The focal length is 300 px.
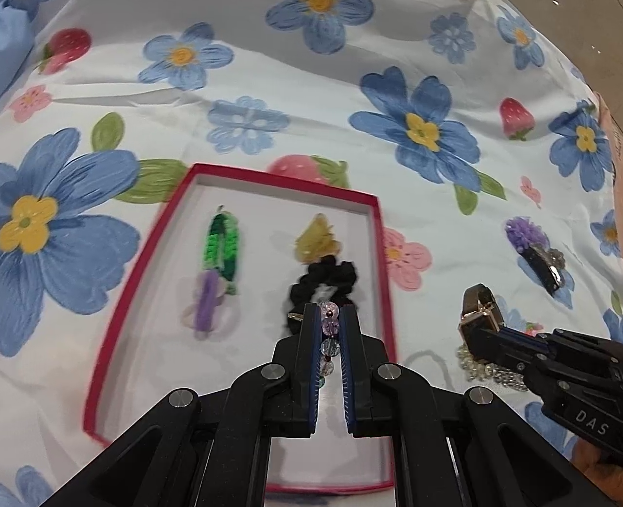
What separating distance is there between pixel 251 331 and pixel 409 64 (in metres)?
0.51

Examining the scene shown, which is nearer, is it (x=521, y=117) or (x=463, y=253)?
(x=463, y=253)

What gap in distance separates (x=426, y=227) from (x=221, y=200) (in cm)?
24.7

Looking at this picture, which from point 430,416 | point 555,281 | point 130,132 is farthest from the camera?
point 555,281

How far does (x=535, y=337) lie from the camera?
14.9 centimetres

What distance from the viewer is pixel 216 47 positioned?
0.37 m

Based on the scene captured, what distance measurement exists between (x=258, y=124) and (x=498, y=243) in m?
0.39

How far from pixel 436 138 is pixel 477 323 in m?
0.44

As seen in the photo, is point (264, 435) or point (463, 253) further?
point (463, 253)

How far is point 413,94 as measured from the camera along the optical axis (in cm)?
48.7

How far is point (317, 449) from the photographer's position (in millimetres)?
182

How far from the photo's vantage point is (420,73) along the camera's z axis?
0.47m

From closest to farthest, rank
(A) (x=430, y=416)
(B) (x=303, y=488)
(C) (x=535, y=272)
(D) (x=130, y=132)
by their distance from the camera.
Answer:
(A) (x=430, y=416), (B) (x=303, y=488), (D) (x=130, y=132), (C) (x=535, y=272)

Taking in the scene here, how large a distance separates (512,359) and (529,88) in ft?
2.27

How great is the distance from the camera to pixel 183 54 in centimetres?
35.3

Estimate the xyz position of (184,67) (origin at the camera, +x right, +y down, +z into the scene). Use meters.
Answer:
(-0.194, -0.272, 0.355)

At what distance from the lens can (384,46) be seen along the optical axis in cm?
42.2

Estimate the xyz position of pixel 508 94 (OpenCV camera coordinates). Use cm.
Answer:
(44.5, -35.6, 50.1)

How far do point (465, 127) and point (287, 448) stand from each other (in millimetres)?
633

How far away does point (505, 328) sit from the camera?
0.530 ft

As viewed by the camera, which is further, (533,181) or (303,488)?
(533,181)

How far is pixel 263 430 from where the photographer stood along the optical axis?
0.06 metres

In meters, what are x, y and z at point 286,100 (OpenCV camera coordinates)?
(-0.040, -0.229, 0.410)
